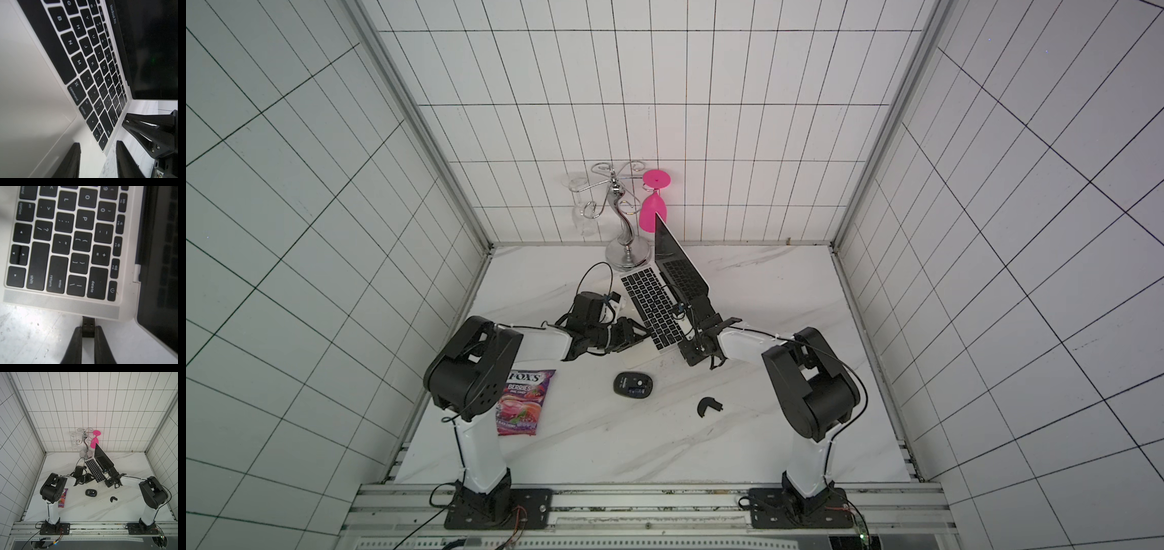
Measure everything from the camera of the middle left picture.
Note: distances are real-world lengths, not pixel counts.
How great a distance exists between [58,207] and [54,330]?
0.105m

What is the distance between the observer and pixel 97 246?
8.8 cm

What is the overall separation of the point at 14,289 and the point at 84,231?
0.079m

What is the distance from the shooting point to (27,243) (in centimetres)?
8.7

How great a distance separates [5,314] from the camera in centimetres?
9.4

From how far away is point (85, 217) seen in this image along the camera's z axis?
0.088m

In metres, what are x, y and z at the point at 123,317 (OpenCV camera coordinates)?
(0.031, 0.036, 0.091)

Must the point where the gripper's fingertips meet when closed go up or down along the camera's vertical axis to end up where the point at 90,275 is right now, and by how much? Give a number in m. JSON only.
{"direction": "up", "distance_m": 0.051}

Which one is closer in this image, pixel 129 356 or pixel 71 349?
pixel 71 349

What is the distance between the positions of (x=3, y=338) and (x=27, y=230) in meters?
0.098

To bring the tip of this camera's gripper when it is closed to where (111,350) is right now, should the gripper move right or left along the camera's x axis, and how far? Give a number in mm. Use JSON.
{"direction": "right", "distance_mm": 21}

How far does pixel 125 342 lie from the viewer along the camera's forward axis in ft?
0.313

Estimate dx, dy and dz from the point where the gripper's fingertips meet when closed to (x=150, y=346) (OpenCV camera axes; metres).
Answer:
(0.059, 0.013, 0.000)

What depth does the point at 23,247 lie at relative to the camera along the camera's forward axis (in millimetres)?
87

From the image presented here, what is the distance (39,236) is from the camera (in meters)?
0.087

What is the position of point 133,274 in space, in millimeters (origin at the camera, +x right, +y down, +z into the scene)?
(40, -1, 90)

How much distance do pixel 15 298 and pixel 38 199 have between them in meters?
0.084

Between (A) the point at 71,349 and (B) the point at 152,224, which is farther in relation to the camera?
(B) the point at 152,224

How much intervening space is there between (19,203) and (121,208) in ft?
0.297

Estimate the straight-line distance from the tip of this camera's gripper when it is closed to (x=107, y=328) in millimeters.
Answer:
18

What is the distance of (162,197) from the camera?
0.088 meters

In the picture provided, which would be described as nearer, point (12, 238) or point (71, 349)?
point (71, 349)

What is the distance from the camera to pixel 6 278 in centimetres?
8.9

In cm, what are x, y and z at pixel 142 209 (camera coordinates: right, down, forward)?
(4.7, -5.4, 8.8)
